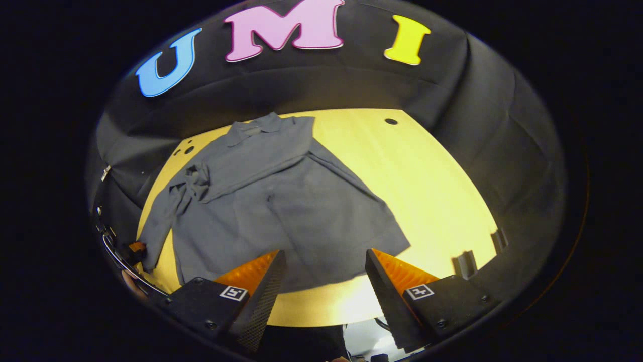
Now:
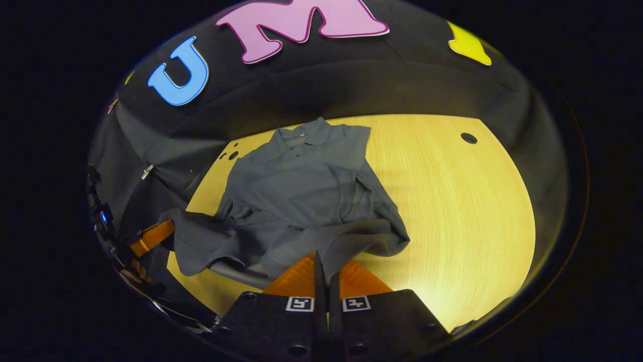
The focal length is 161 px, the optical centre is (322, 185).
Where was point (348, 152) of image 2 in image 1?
[299, 134]
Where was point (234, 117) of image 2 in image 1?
[197, 112]
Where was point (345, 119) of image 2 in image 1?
[291, 114]
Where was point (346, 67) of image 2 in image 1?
[301, 71]
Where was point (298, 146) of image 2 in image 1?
[255, 134]
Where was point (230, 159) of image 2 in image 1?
[186, 153]
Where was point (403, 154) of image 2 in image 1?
[341, 134]
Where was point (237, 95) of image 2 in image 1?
[207, 89]
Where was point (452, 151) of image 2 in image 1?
[380, 130]
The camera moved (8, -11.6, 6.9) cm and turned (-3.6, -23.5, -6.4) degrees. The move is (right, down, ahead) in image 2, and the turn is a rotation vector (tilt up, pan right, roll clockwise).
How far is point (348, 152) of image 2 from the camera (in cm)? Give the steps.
In image 1: (299, 134)
Lens distortion: too large to triangulate
Depth: about 38.7 cm
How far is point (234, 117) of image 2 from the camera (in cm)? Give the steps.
In image 1: (197, 112)
Lens distortion: too large to triangulate
Depth: about 50.4 cm
